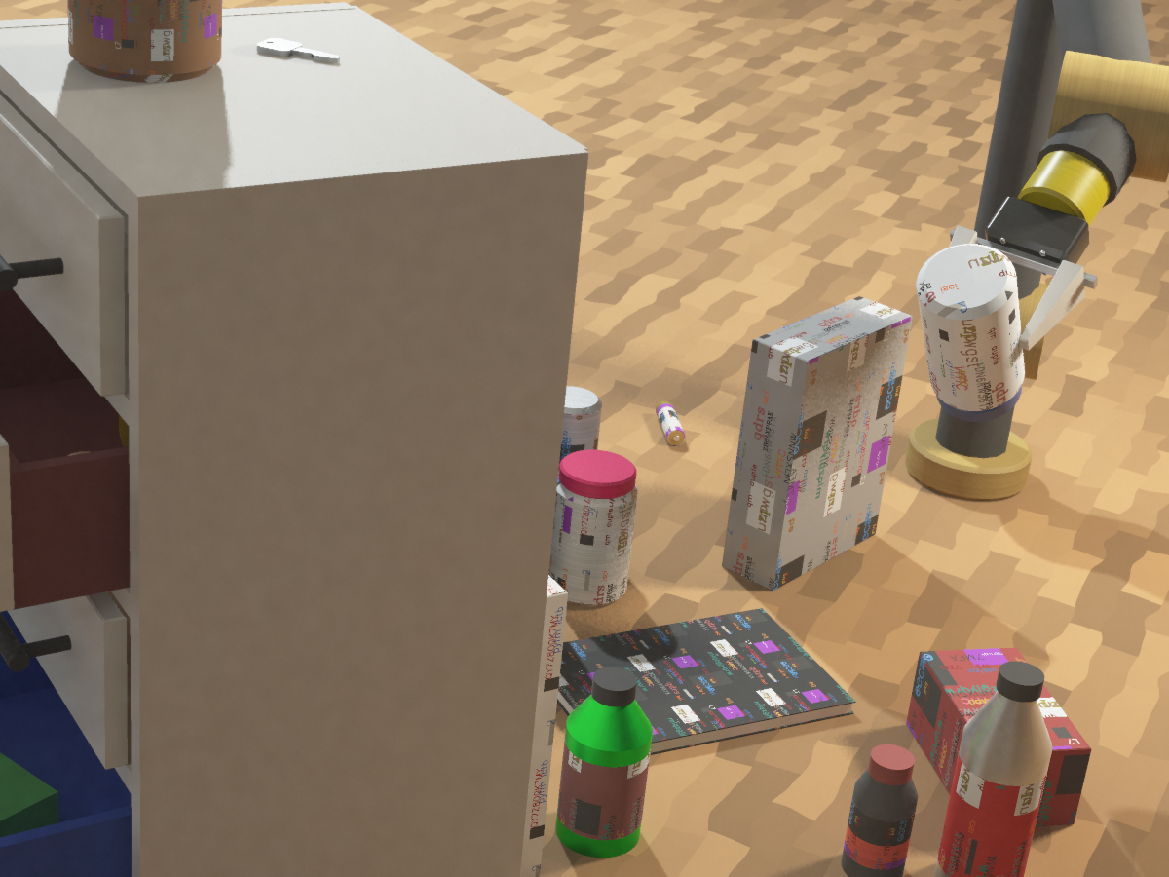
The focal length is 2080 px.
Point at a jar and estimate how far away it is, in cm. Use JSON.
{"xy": [593, 526], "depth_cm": 170.5}
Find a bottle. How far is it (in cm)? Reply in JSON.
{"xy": [998, 781], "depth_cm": 138.2}
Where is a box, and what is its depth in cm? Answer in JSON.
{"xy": [814, 439], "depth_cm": 175.8}
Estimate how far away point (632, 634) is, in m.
1.69
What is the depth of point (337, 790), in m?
1.15
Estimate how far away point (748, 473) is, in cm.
177.7
